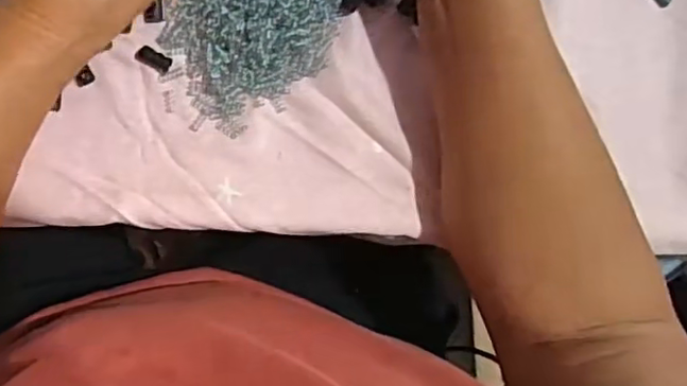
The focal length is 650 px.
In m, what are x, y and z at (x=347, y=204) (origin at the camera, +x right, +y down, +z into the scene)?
(0.001, 0.006, 0.383)

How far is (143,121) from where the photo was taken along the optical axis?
364mm

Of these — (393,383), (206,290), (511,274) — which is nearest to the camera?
(393,383)

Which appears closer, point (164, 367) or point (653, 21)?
point (164, 367)

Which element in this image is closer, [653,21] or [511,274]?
[511,274]

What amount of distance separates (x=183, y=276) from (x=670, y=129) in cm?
30.6

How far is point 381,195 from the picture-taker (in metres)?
0.384

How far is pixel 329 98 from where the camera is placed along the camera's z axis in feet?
1.244

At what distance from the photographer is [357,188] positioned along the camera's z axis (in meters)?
0.383

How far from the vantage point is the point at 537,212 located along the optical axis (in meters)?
0.337

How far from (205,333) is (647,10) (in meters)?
0.316

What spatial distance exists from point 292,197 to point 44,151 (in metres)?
0.146

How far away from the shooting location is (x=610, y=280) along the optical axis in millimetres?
337

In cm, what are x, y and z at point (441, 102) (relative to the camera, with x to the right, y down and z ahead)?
(5.0, -4.8, 35.8)

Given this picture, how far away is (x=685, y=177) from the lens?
411 mm

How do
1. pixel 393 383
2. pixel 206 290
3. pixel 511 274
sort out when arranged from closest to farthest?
pixel 393 383 → pixel 511 274 → pixel 206 290

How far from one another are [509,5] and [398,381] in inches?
7.33

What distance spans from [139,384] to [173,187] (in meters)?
0.116

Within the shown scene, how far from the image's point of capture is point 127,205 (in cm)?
36.0

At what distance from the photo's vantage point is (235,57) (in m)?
0.362

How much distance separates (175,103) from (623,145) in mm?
266

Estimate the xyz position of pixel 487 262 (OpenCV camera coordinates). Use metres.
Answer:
(0.074, 0.036, 0.355)
